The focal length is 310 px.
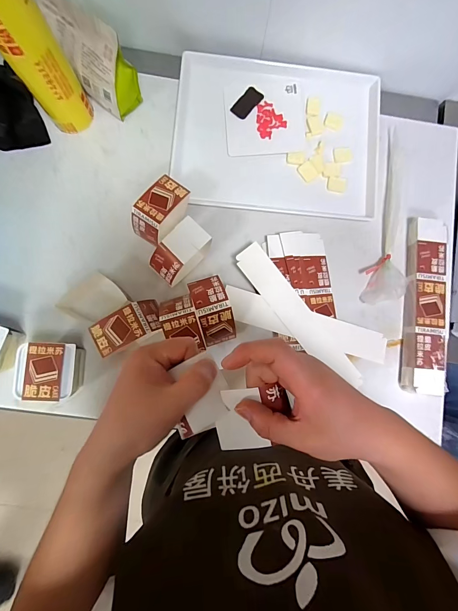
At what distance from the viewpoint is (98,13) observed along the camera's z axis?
610 millimetres

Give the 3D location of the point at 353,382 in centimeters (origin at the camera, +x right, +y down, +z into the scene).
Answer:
(24.6, 15.2, 60.5)

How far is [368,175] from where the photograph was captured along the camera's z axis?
651 mm

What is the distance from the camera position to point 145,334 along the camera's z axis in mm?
525

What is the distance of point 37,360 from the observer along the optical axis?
510 mm

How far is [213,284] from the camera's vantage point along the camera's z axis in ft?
1.796

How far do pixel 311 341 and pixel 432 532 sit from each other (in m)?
0.358

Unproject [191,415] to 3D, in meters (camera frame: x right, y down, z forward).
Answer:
(-0.034, 0.098, 0.273)

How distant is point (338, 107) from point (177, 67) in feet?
1.169

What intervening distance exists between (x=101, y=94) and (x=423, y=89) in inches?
28.34

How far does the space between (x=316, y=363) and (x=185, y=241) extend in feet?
1.238

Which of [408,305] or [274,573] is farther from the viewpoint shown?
[408,305]

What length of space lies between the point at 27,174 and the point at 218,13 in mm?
502

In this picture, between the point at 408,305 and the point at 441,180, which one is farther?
the point at 441,180

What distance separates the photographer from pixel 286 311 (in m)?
0.598

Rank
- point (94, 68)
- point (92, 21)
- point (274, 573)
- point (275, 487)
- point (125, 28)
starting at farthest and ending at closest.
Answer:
point (125, 28), point (94, 68), point (92, 21), point (275, 487), point (274, 573)

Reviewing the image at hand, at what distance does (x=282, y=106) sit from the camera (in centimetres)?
65.3

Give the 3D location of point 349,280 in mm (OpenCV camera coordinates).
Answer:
(251, -51, 636)

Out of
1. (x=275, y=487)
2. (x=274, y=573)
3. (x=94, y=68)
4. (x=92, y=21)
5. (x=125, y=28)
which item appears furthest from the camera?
(x=125, y=28)

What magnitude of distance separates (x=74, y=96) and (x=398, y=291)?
727 mm

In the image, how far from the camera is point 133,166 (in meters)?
0.637

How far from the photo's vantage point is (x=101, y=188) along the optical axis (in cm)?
62.6

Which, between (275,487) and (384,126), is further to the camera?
(384,126)
